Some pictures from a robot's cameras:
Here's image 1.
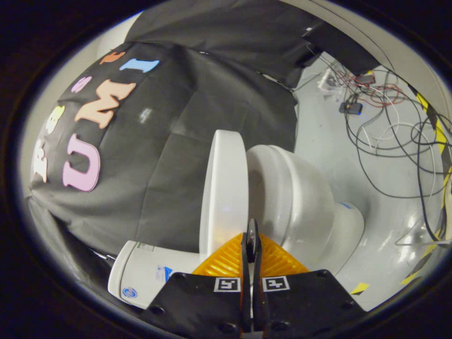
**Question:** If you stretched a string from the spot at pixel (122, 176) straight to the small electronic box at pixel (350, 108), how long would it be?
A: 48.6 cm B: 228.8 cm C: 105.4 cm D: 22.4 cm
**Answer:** C: 105.4 cm

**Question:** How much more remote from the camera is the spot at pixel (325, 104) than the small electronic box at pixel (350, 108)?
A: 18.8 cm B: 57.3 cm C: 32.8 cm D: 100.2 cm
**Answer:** A: 18.8 cm

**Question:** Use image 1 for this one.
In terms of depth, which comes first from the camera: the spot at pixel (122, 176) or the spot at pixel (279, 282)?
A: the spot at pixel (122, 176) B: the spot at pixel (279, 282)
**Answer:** B: the spot at pixel (279, 282)

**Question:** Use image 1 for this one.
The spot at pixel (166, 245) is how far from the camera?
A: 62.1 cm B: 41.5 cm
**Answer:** A: 62.1 cm

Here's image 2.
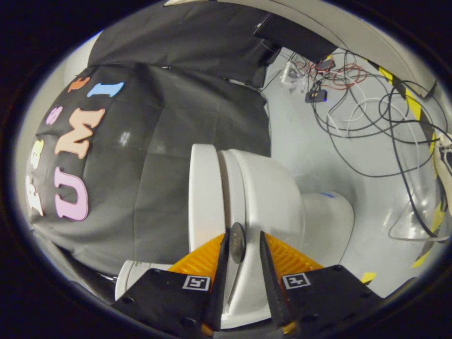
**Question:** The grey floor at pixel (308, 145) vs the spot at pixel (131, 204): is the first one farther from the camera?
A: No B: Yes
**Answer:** A: No

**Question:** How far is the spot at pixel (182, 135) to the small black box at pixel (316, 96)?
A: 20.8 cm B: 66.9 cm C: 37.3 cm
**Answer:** B: 66.9 cm

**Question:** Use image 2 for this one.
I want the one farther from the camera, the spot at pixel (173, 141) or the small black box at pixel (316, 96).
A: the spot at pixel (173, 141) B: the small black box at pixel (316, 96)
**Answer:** A: the spot at pixel (173, 141)

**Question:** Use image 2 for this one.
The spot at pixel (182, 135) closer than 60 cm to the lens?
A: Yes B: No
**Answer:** B: No

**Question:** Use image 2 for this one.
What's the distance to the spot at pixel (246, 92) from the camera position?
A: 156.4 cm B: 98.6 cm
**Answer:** B: 98.6 cm

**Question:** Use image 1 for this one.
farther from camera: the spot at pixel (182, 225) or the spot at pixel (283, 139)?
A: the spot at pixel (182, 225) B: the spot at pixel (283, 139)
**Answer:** B: the spot at pixel (283, 139)

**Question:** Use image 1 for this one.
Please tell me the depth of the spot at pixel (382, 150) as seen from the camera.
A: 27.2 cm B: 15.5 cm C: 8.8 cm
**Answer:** A: 27.2 cm

